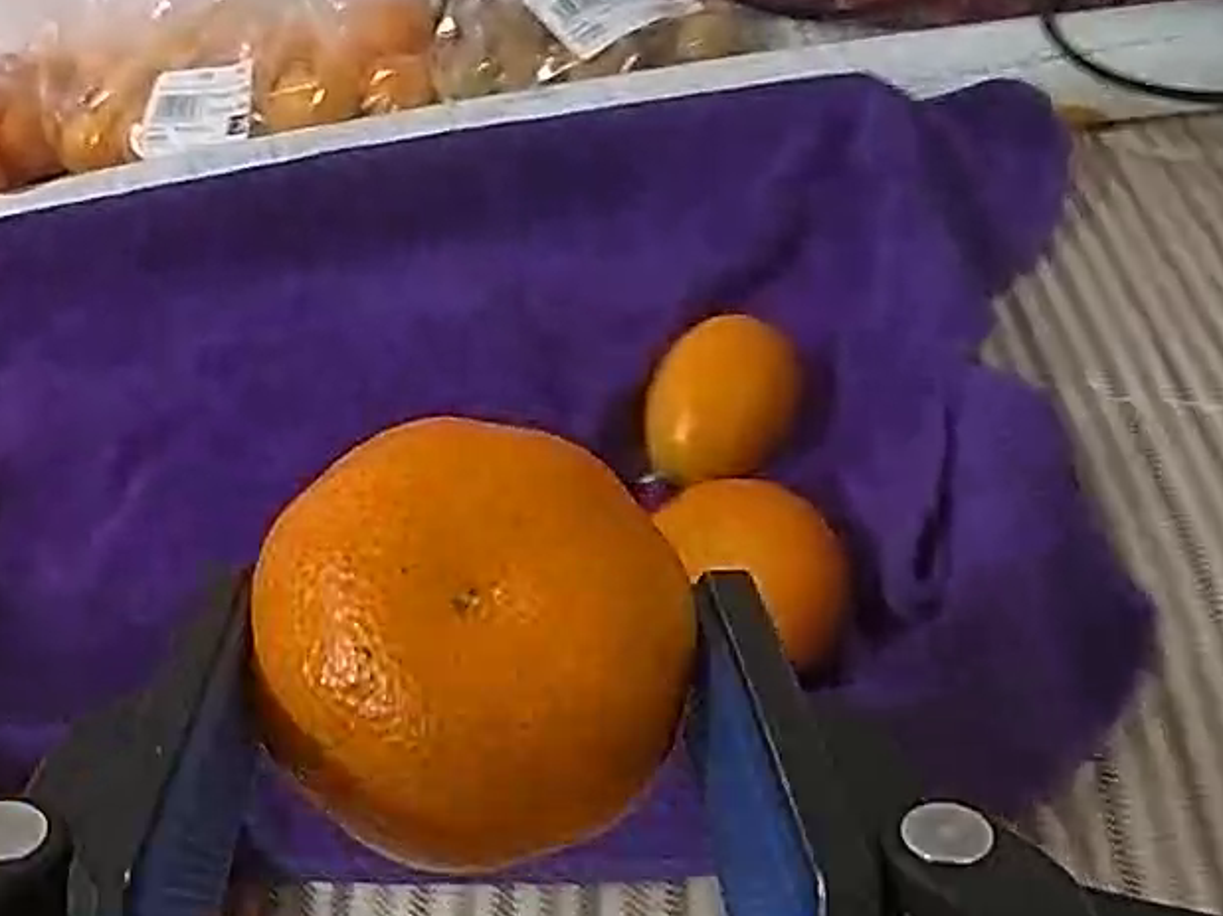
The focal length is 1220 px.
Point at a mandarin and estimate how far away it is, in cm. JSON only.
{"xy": [475, 643], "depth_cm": 10.1}
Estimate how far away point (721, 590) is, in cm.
11.2
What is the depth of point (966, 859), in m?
0.072
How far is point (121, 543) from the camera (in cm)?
30.0
